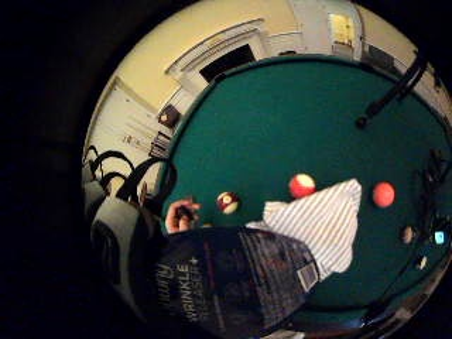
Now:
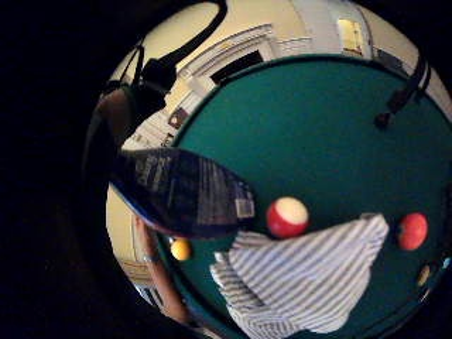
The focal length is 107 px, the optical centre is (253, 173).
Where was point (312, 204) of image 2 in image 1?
[314, 179]
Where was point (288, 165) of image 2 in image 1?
[295, 155]
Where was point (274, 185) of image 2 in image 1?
[287, 169]
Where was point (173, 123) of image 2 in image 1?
[163, 121]
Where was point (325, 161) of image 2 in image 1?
[320, 152]
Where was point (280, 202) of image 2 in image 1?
[297, 177]
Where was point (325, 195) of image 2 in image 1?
[321, 173]
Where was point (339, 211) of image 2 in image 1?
[331, 182]
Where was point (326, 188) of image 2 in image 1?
[322, 169]
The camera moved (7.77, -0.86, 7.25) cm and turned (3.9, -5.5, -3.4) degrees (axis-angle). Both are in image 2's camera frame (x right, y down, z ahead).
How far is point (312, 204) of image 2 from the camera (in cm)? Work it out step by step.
Same point in image 1: (314, 179)
Lens distortion: too large to triangulate
Depth by eye ≈ 15.0 cm
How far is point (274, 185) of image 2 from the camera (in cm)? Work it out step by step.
Same point in image 1: (287, 169)
Lens distortion: small
With the camera's turn undone = (287, 169) rotated by (-3.9, 5.5, 3.4) degrees = (299, 179)
Shift in x = 299 − 274 = 25 px
Pixels from centre = 299 − 253 = 46 px
Depth = (focal length × move right − pixels from centre × move ahead) ÷ shift = (107 × 7.77 − 46 × 7.25) ÷ 25 = (831.39 − 333.5) ÷ 25 = 497.89 ÷ 25 = 19.9 cm
